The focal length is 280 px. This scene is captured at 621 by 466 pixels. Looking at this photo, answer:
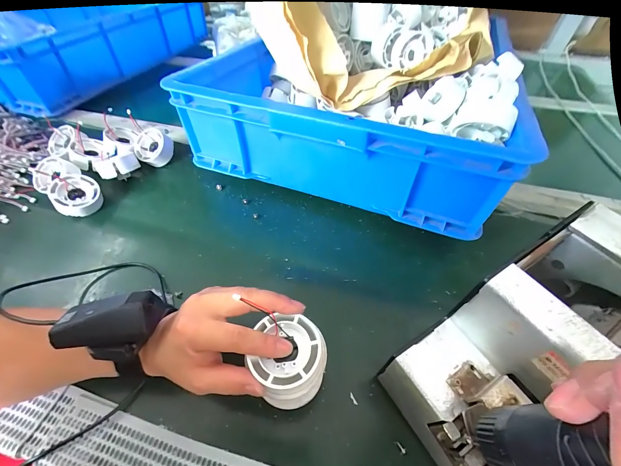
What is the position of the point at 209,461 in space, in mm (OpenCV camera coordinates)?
(-83, 187, 227)

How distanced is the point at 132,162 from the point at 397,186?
0.385 m

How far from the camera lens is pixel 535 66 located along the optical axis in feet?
2.459

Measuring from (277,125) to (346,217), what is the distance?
0.156m

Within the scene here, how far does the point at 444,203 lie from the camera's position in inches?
12.25

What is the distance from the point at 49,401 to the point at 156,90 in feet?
1.942

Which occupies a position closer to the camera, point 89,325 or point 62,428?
point 89,325

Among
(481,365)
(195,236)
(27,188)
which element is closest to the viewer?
(481,365)

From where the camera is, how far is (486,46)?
0.380 m

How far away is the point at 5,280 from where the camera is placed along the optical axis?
33.8cm

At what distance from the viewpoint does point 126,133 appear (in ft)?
1.477

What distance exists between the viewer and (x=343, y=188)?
0.351 m

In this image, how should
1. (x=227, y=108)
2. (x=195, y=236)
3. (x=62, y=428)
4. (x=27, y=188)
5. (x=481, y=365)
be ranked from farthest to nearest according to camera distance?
(x=27, y=188)
(x=195, y=236)
(x=227, y=108)
(x=62, y=428)
(x=481, y=365)

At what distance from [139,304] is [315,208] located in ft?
0.820

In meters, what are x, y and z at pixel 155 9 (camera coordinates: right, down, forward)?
(-0.377, -0.542, 0.672)

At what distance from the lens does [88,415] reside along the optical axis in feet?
0.800

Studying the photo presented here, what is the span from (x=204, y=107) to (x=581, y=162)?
1.245 m

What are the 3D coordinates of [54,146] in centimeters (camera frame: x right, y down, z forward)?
(-41.6, -14.0, 44.9)

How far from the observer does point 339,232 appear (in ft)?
1.223

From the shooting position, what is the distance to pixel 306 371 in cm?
19.3

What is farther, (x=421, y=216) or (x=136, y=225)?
(x=136, y=225)

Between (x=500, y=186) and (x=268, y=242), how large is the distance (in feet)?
0.866

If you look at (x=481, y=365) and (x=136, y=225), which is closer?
(x=481, y=365)
